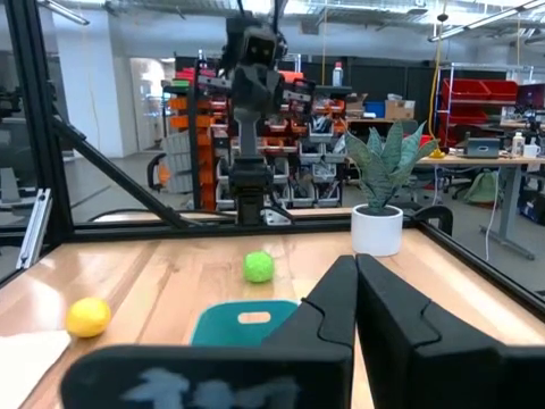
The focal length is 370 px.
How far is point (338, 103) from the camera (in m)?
2.135
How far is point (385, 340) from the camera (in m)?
0.072
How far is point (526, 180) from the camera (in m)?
3.697
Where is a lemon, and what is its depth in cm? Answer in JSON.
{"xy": [90, 312], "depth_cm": 40.3}
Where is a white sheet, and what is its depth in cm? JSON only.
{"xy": [1, 364], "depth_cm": 35.4}
